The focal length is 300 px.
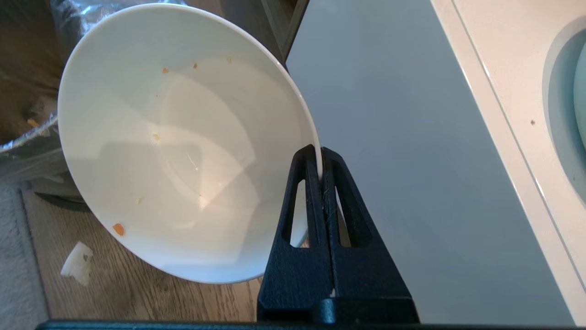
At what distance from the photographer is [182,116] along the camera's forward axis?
174mm

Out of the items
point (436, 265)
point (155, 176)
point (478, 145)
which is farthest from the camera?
point (436, 265)

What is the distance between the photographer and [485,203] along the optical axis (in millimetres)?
224

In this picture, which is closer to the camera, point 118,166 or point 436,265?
point 118,166

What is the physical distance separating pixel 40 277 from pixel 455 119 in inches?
24.35

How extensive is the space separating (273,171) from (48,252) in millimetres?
513

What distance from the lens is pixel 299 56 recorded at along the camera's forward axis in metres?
0.458

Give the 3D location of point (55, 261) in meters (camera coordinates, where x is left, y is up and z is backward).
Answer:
(0.389, -0.157, -0.477)

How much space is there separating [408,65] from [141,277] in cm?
52.0

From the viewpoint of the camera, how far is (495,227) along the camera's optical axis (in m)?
0.222

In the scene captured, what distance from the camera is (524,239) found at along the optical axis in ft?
0.668

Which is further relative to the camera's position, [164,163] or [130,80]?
[164,163]

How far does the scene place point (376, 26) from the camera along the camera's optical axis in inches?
10.87

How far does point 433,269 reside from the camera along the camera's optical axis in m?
0.305

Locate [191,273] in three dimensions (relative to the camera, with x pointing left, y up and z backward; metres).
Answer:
(0.054, -0.057, -0.155)

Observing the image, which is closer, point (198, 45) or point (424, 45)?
point (198, 45)

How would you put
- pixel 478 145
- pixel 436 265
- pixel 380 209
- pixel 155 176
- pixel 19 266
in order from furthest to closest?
pixel 19 266, pixel 380 209, pixel 436 265, pixel 478 145, pixel 155 176

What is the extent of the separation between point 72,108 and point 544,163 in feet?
1.009

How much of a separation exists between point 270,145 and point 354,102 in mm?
211

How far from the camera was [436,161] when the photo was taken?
25.6 cm

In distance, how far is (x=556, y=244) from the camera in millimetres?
204

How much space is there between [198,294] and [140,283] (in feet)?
0.327

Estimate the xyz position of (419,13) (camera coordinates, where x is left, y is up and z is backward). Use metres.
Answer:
(-0.098, 0.119, -0.229)
